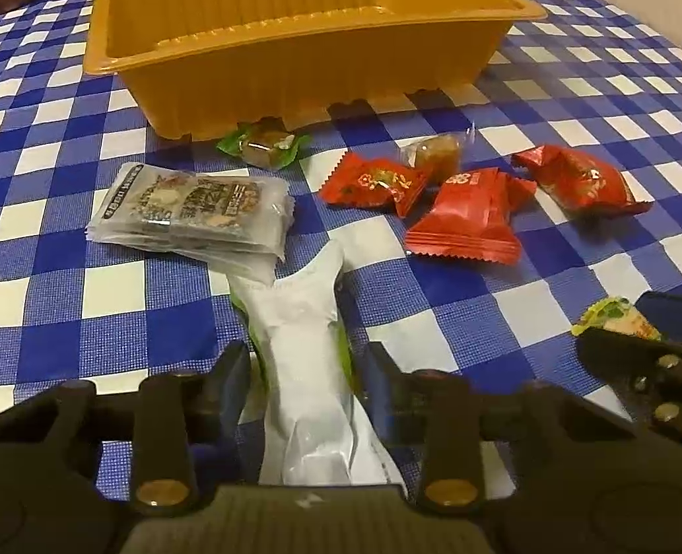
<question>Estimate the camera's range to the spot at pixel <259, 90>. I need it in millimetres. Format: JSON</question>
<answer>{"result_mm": 254}</answer>
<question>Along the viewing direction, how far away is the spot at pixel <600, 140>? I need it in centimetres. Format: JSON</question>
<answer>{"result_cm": 28.1}</answer>
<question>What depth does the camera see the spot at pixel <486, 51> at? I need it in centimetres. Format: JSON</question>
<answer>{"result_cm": 28.7}</answer>
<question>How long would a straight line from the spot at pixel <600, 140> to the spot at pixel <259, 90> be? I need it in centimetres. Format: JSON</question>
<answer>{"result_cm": 21.7}</answer>
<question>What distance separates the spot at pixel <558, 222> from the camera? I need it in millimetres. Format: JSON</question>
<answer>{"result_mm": 228}</answer>
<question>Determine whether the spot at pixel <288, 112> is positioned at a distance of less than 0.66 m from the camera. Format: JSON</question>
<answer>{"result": true}</answer>
